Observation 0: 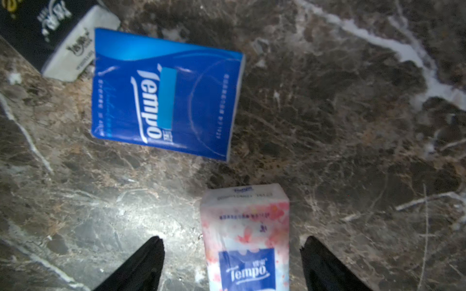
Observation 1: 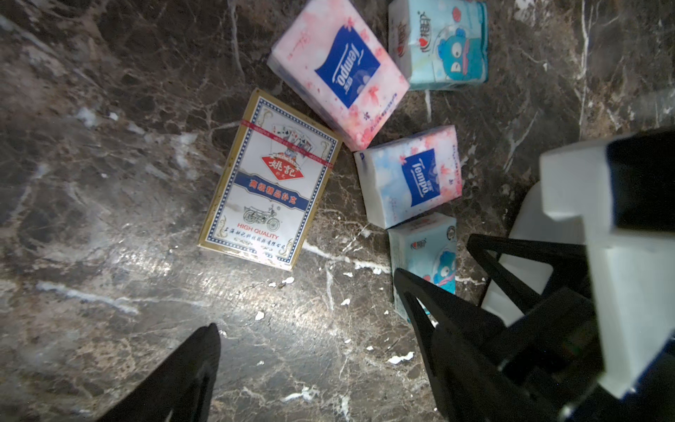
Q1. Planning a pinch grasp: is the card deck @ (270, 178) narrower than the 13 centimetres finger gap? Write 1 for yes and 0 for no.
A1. 1

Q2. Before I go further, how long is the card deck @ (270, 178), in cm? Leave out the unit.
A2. 8.7

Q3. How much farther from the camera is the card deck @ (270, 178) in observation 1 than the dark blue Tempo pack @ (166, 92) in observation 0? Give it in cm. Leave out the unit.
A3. 5.7

